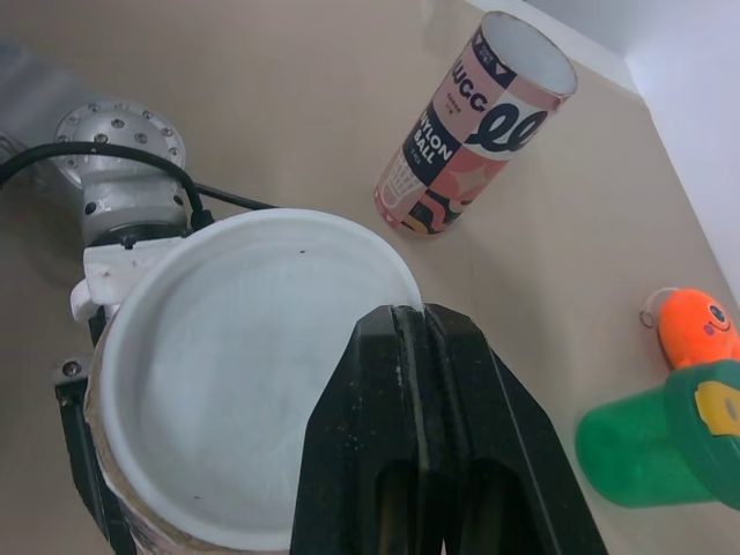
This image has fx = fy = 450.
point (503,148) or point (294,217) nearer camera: Point (294,217)
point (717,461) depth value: 23.0 centimeters
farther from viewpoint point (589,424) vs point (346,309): Point (589,424)
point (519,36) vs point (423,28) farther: Point (423,28)
